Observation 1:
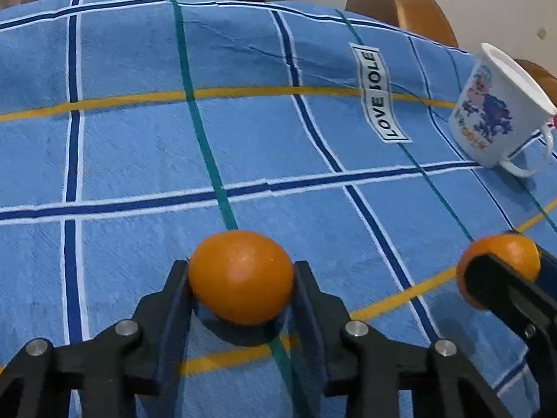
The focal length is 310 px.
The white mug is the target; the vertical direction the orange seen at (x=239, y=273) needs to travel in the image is up.
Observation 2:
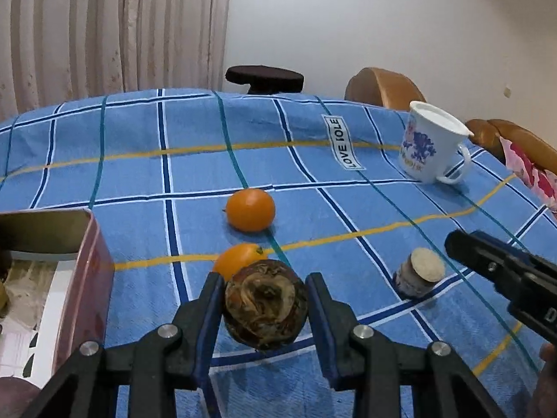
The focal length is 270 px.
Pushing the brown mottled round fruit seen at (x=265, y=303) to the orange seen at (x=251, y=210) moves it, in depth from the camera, farther
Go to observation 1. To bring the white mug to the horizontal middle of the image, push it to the left.
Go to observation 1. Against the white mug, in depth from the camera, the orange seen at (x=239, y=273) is closer.
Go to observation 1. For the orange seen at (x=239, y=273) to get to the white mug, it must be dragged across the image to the right.
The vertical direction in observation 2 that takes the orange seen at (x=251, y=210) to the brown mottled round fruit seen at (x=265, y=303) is down.
